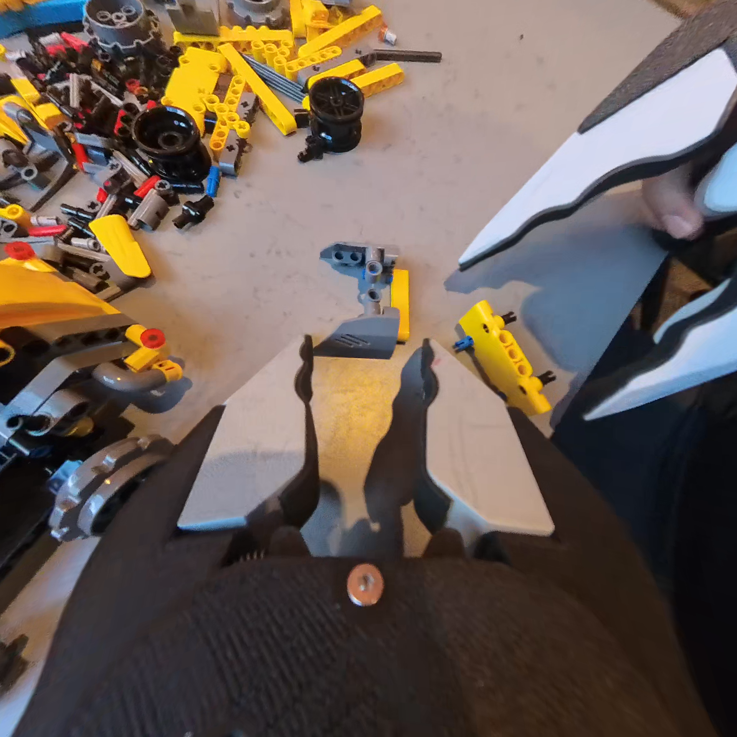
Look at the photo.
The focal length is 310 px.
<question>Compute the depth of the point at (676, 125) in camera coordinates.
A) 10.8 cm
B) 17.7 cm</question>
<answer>A</answer>
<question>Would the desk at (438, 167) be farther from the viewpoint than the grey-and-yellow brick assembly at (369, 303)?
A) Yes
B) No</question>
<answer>A</answer>
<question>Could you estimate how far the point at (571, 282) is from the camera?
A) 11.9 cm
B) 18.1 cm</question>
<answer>B</answer>
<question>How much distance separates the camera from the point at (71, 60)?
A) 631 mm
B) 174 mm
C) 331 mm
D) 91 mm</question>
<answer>B</answer>
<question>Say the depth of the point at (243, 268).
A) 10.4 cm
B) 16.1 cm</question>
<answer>B</answer>
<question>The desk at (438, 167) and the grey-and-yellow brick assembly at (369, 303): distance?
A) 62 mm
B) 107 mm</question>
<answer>B</answer>
